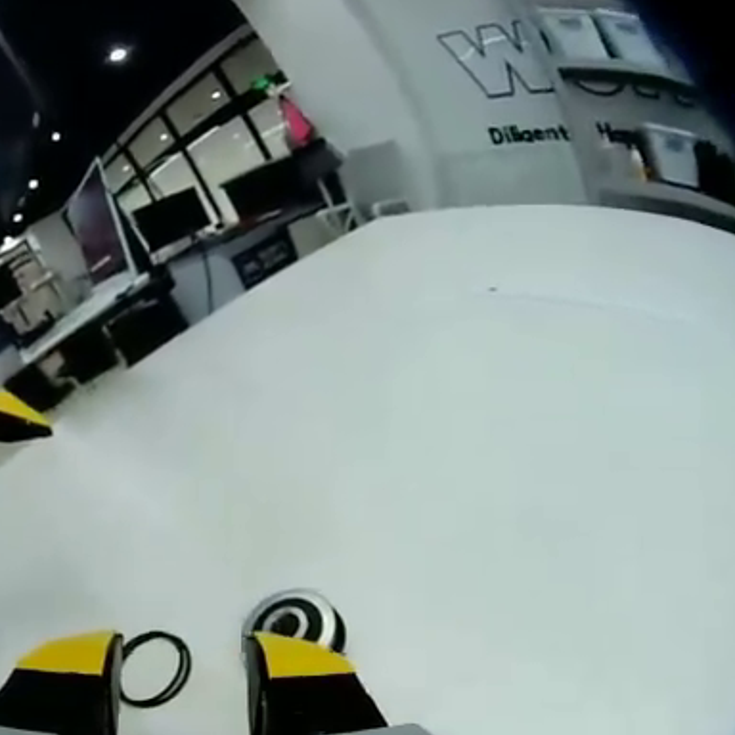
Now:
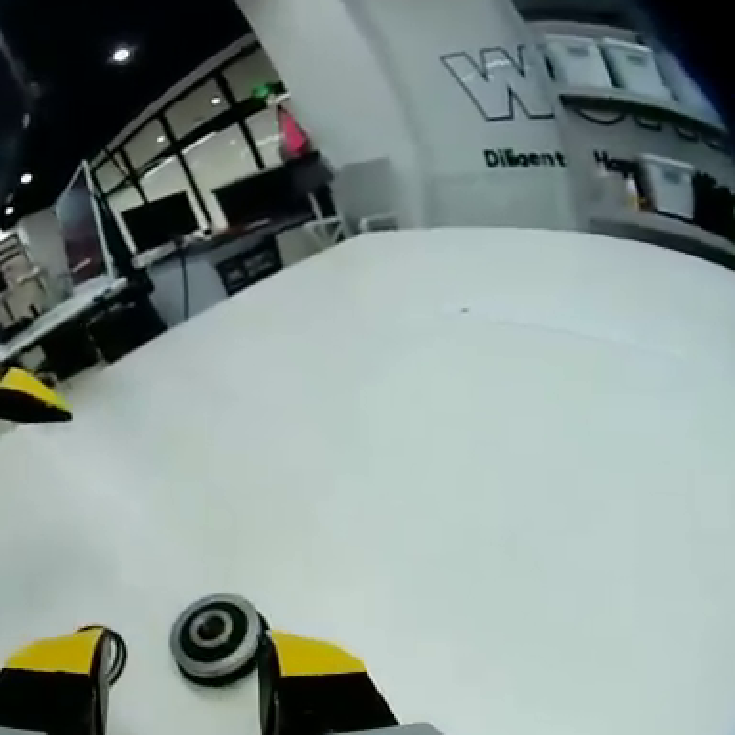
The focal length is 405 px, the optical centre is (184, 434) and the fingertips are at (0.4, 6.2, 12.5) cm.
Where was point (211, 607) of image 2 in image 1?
[283, 604]
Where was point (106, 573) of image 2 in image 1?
[130, 575]
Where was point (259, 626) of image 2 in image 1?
[333, 620]
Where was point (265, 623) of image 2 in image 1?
[337, 615]
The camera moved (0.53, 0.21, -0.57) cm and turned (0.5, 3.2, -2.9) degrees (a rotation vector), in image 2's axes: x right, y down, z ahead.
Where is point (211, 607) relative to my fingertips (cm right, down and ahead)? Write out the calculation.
In image 1: (283, 604)
Lens distortion: too large to triangulate
Estimated depth ≈ 17.3 cm
Right of the camera ≈ 1.2 cm
Down from the camera ≈ 7.9 cm
Offset = (right, down, depth) − fingertips = (1.2, 7.9, 17.3) − (0.4, 6.2, 12.5) = (0.8, 1.7, 4.8) cm
If I closed now, would that point be between the fingertips? no
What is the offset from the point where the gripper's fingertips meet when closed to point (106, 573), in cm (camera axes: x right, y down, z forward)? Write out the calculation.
In image 1: (130, 575)
Lens distortion: small
Without the rotation = (130, 575) rotated by (-0.5, -3.2, 2.9) degrees = (99, 577)
Parallax in x = 99 − 106 = -7 px, too small to triangulate
Estimated depth ≈ 24.7 cm
Right of the camera ≈ -5.0 cm
Down from the camera ≈ 8.9 cm
Offset = (right, down, depth) − fingertips = (-5.0, 8.9, 24.7) − (0.4, 6.2, 12.5) = (-5.4, 2.7, 12.2) cm
If I closed now, would that point be between the fingertips? no
